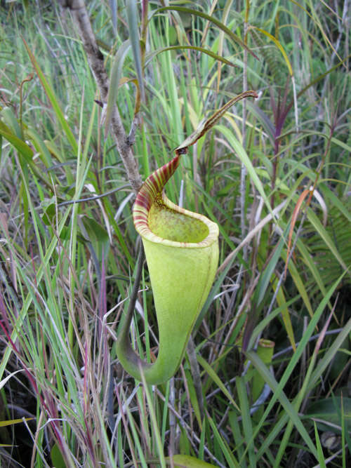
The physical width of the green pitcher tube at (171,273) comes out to 4.5 cm.
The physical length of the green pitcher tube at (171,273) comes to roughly 16.1 cm.
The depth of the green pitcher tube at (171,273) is 33.4 cm.
